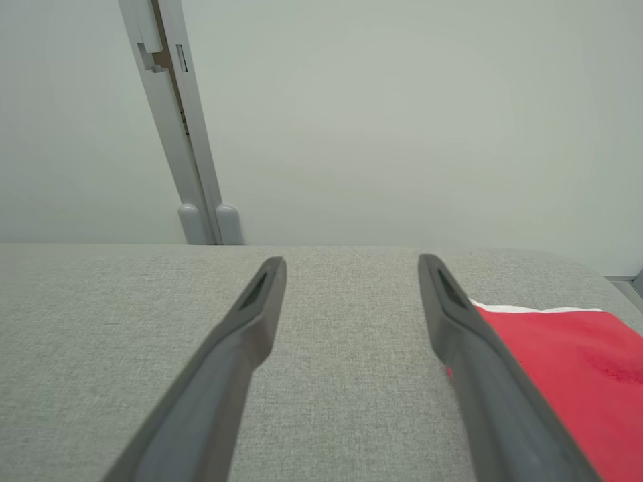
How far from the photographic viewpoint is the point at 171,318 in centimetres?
26.4

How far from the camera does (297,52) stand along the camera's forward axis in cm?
45.4

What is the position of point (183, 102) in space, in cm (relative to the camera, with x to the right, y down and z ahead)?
(-20.7, -21.0, 50.5)

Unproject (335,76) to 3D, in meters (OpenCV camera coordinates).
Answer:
(0.020, -0.236, 0.470)

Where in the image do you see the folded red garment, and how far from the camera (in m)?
(581, 374), 0.188 m

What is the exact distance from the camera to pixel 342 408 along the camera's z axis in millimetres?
210

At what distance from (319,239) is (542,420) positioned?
1.994ft

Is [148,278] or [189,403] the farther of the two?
[148,278]

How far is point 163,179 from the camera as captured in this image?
587 mm

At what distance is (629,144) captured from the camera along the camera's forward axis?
1.687 ft

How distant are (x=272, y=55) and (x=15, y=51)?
36.4 cm

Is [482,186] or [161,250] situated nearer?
[161,250]

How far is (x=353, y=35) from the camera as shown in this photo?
1.433 feet

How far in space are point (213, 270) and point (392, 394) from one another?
193 mm

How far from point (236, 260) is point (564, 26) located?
1.714 feet

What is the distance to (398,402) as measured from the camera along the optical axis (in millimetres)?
213

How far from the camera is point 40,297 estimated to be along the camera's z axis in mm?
280
